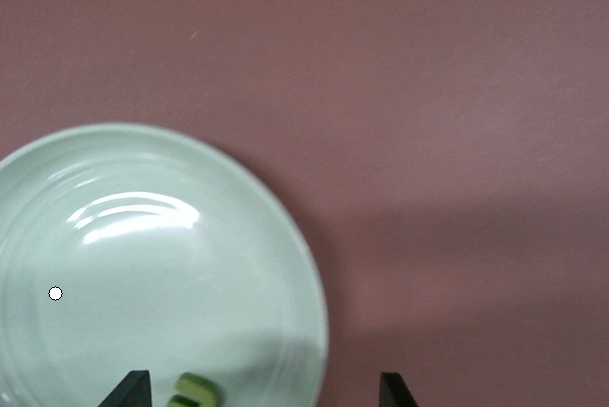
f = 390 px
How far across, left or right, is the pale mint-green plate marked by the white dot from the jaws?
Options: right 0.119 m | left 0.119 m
left 0.119 m

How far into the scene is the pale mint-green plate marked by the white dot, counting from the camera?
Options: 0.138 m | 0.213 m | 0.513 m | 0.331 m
0.213 m

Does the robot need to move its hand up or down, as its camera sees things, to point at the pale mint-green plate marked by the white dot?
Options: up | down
up

